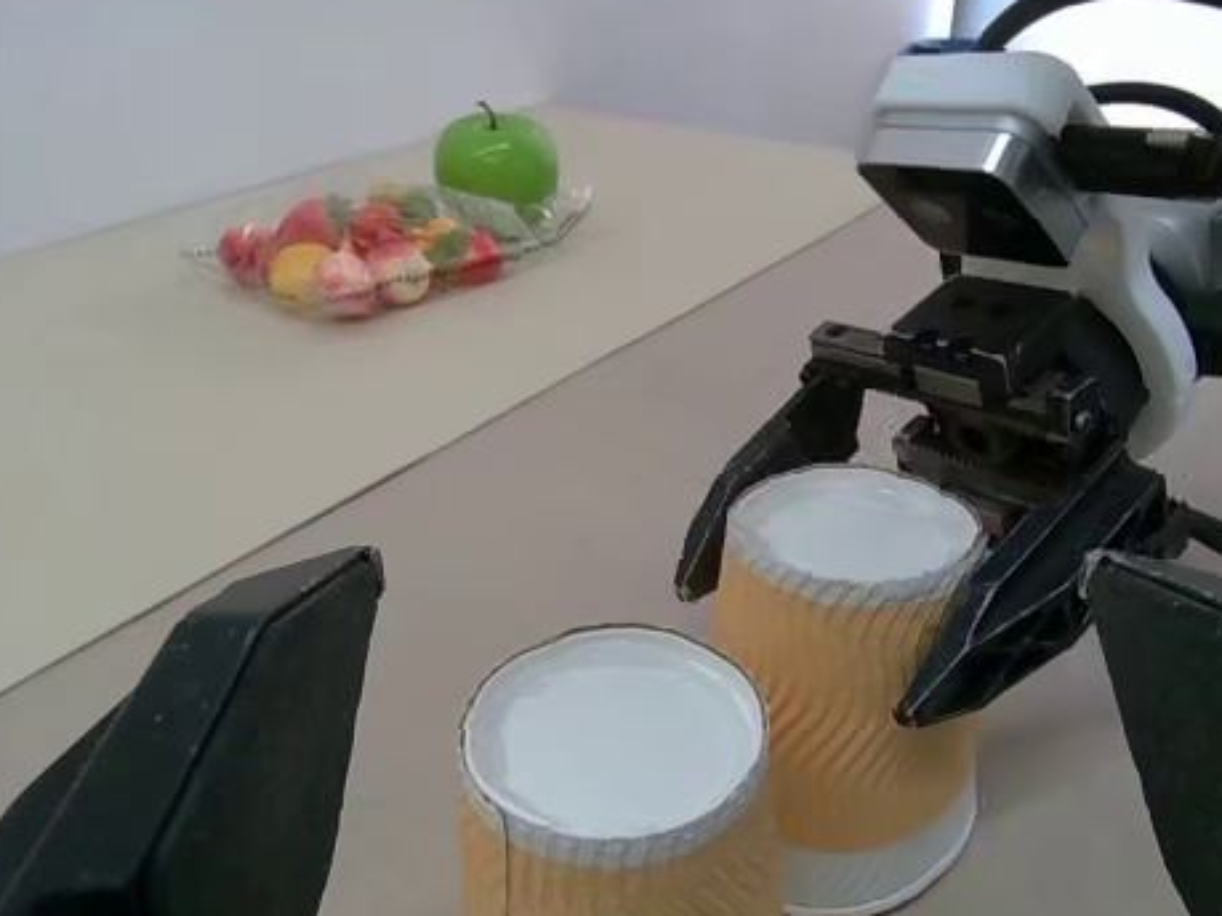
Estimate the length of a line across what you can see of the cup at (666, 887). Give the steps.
Real span: about 5.6 cm
Edge pixels: (464, 884), (778, 890)
Span in pixels = sqrt((778 - 464)^2 + (890 - 884)^2) = 314 px
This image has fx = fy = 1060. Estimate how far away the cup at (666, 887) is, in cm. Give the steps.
Distance = focal length * real span / span in pixels = 1060 * 5.6 / 314 = 18.9 cm
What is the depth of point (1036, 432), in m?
0.238
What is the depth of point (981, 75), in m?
0.206
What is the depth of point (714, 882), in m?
0.175
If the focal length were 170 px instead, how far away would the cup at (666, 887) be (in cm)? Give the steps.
Distance = focal length * real span / span in pixels = 170 * 5.6 / 314 = 3.0 cm
